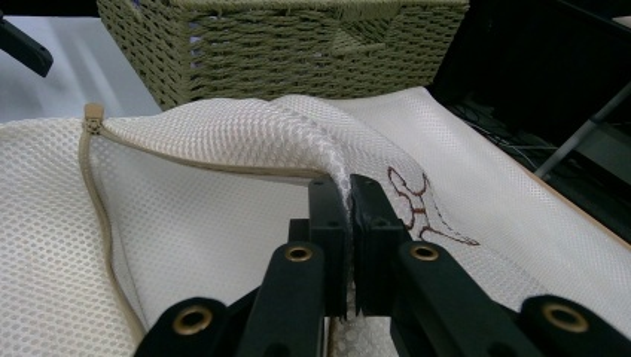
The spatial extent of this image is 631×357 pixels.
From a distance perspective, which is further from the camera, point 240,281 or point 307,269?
point 240,281

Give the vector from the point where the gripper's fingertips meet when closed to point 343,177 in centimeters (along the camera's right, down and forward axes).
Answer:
(0.1, -0.7, 0.2)

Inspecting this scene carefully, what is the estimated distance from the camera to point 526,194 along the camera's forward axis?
33.9 cm

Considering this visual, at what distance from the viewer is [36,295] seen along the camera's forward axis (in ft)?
0.545

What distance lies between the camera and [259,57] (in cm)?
27.5

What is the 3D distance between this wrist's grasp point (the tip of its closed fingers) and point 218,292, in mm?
127

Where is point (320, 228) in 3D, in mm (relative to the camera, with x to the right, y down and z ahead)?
(1, 12, 78)

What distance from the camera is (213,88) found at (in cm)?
26.6

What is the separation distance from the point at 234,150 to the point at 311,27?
176 mm

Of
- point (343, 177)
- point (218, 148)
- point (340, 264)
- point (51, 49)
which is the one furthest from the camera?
point (51, 49)

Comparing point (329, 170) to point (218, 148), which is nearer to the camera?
point (329, 170)

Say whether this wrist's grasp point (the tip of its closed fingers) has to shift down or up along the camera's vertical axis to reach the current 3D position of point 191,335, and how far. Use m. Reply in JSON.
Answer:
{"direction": "down", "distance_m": 0.019}

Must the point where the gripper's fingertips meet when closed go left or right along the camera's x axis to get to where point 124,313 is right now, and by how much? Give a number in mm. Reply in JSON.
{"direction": "left", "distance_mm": 111}

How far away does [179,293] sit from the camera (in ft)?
0.629

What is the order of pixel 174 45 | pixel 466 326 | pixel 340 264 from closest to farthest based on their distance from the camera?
pixel 466 326
pixel 340 264
pixel 174 45

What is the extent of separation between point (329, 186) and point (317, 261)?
38mm

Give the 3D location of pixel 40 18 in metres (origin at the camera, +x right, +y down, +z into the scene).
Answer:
(-0.304, -0.178, 0.358)

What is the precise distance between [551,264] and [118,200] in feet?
1.171

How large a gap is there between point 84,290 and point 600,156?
5.353ft

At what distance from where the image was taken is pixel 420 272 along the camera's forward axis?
6.4 cm

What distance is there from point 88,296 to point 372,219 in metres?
0.172

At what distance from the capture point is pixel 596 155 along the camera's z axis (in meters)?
1.248

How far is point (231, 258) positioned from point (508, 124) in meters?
1.939

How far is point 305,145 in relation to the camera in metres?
0.136

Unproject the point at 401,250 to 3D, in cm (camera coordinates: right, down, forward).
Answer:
(1.9, 1.6, 7.1)

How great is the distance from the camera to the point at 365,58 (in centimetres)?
35.2

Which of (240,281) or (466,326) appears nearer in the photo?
(466,326)
